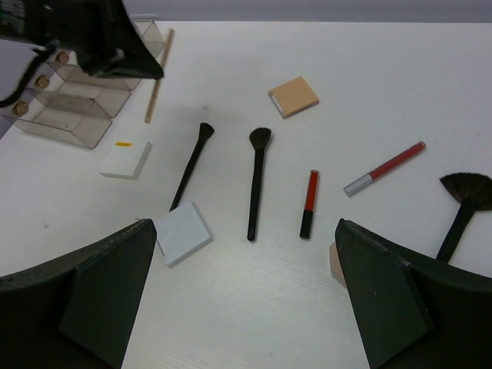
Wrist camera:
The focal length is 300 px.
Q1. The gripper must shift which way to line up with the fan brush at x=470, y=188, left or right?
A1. right

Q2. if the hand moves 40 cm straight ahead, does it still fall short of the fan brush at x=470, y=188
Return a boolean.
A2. False

